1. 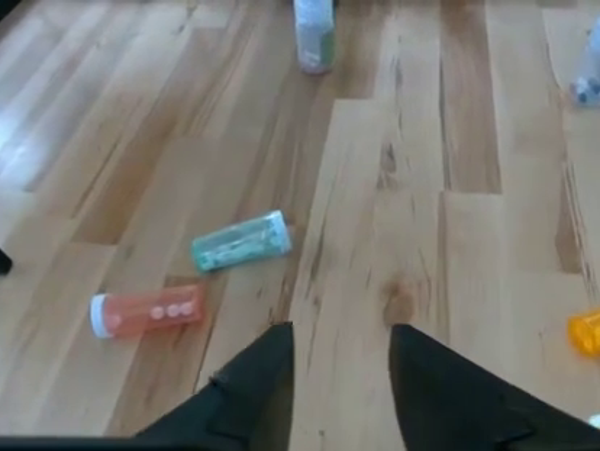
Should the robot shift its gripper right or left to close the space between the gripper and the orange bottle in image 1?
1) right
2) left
2)
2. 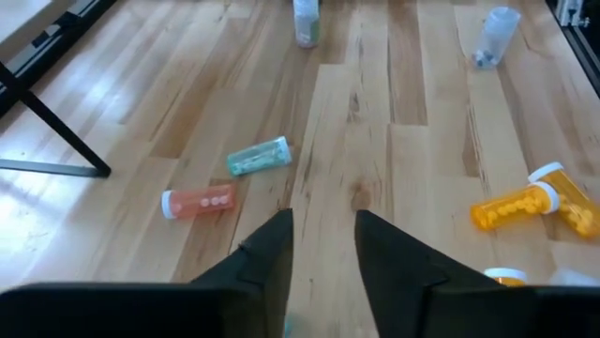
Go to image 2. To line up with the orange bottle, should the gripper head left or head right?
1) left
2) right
1)
